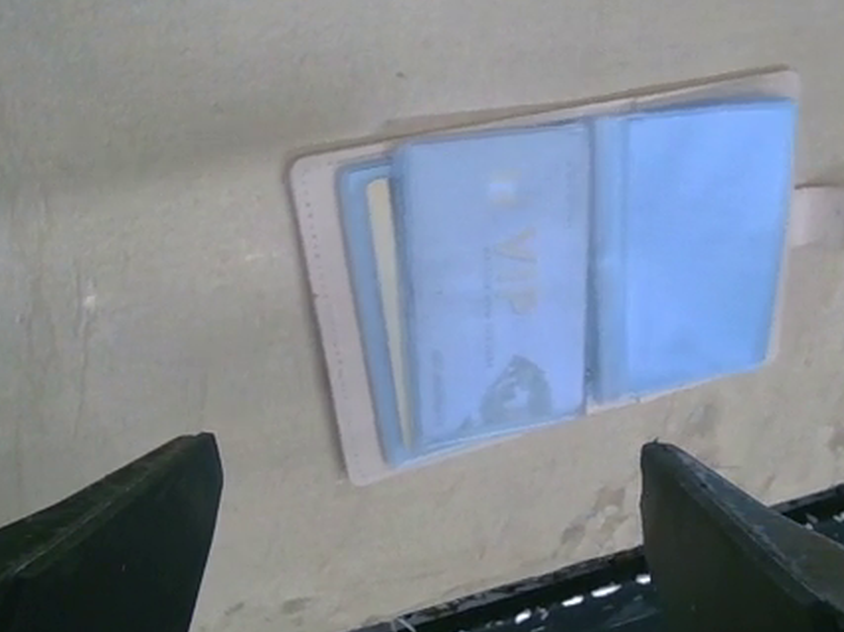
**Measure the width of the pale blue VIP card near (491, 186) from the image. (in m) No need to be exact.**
0.06 meters

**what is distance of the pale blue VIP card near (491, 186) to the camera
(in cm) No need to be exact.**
24 centimeters

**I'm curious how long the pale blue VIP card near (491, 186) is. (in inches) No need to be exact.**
4 inches

